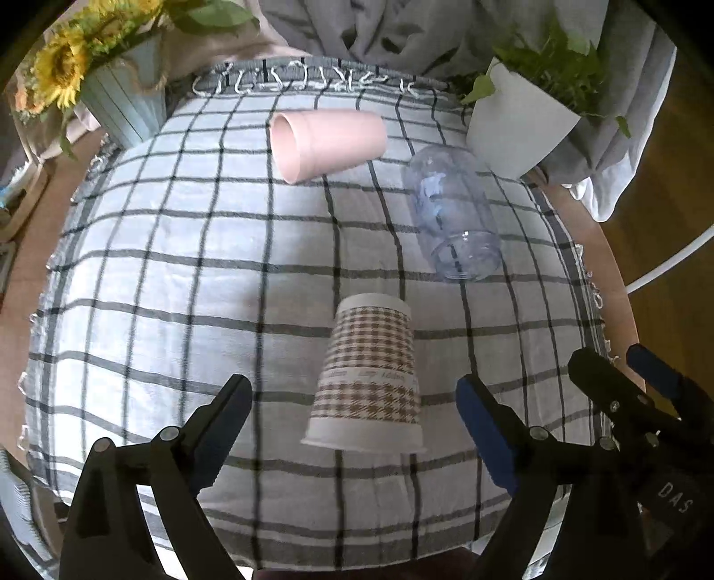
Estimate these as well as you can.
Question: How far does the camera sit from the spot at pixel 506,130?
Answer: about 25.9 cm

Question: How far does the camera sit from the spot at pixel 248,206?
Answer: about 23.8 cm

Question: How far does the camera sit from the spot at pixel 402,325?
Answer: about 16.3 cm

